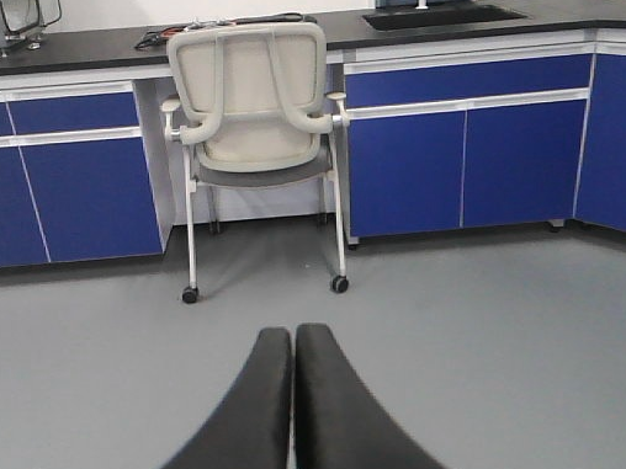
Between the cream wheeled chair @ x=252, y=105 and the point at x=483, y=261, the one that lies farther from the camera is the point at x=483, y=261.
Between the point at x=539, y=408 and the point at x=444, y=153, the more distant from the lens is the point at x=444, y=153.
The camera is separated from the point at x=1, y=316 by 1.9 m.
The point at x=327, y=132 appears at a camera distance of 1.8 m.
Measured point to point, the point at x=483, y=261 and the cream wheeled chair @ x=252, y=105 are 1.0 m apart.
Measured from the camera, the closer of the point at x=223, y=88 and the point at x=111, y=184 is the point at x=223, y=88.
